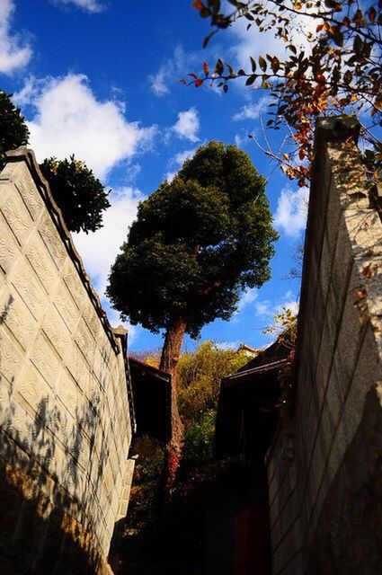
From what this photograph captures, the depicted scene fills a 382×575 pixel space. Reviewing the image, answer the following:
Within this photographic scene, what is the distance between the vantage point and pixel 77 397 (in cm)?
431

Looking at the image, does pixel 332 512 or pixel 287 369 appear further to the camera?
pixel 287 369

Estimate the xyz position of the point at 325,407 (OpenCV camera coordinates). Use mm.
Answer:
(911, 811, 2643)

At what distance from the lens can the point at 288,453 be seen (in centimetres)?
418

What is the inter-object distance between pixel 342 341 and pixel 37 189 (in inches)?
108

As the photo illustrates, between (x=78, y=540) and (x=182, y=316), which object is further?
(x=182, y=316)

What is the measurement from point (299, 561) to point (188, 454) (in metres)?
10.5

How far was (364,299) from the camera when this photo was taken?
5.98 ft

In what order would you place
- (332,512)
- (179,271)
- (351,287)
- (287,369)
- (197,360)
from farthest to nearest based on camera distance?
(197,360), (179,271), (287,369), (332,512), (351,287)

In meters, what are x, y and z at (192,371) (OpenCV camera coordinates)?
(0.11, 5.10, 23.72)

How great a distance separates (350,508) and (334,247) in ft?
4.65

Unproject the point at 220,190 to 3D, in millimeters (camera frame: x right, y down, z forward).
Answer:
(1324, -4312, 17453)

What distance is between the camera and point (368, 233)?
202cm

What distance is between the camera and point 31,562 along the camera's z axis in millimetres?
3336

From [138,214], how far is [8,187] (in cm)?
1502

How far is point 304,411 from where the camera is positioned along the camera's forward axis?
3.52m

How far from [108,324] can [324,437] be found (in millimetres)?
3353

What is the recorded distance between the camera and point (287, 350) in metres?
6.47

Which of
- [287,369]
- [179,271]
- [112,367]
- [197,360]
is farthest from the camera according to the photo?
[197,360]

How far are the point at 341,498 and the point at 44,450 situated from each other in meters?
2.59

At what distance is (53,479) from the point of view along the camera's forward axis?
3.79 meters

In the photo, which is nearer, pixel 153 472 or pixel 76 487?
pixel 76 487

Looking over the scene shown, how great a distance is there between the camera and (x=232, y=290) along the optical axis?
56.5 ft
